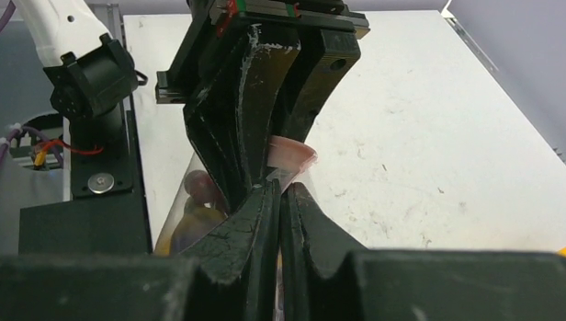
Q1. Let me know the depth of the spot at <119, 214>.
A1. It's roughly 47.7 cm from the lens.

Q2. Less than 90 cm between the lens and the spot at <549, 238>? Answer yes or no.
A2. yes

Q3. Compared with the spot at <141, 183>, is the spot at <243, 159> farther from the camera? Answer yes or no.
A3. no

